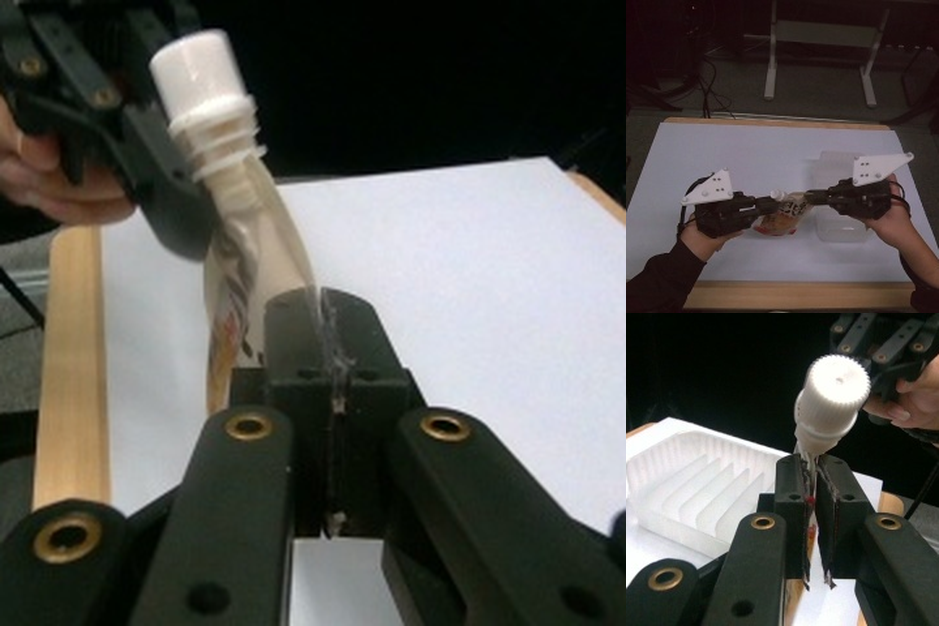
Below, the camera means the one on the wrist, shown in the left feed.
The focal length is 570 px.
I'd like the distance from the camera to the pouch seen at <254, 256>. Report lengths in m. Around 0.134 m
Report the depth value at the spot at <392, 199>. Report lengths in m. Around 0.590 m
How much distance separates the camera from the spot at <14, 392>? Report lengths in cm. Around 112.4 cm
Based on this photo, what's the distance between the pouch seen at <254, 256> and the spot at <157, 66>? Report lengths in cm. Around 6.9 cm
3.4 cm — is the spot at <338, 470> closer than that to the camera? No
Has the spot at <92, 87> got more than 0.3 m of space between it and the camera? No
